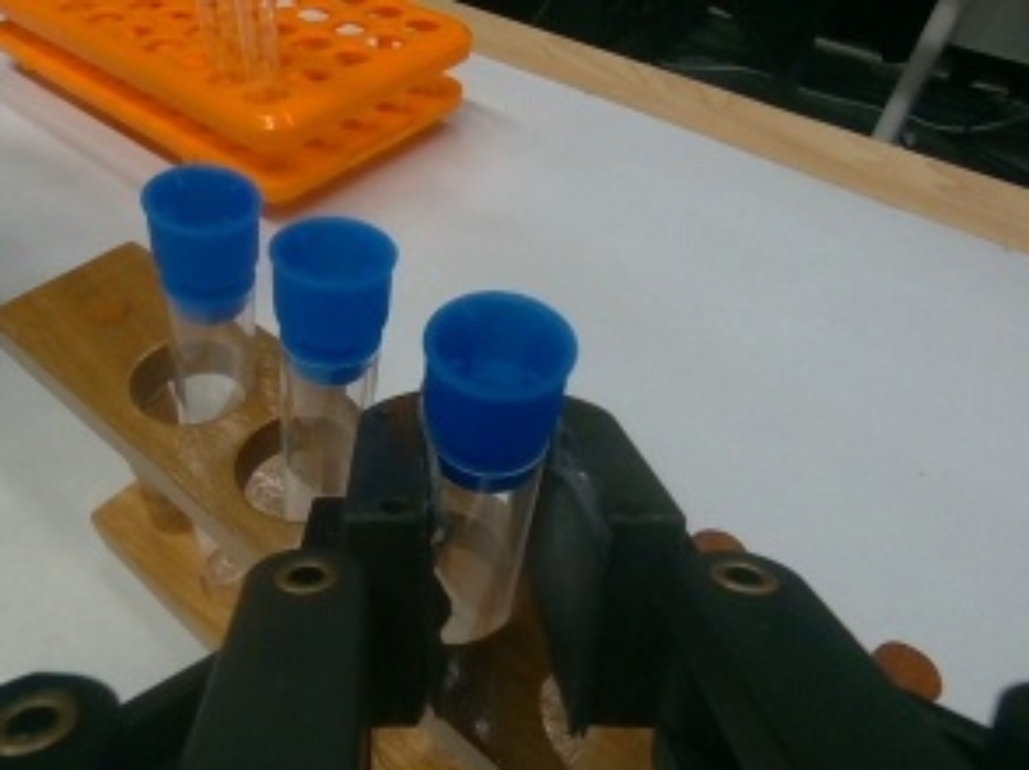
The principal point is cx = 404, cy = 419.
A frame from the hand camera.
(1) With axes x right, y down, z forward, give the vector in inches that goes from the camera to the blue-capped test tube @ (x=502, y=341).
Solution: (0.4, -0.3, 2.8)
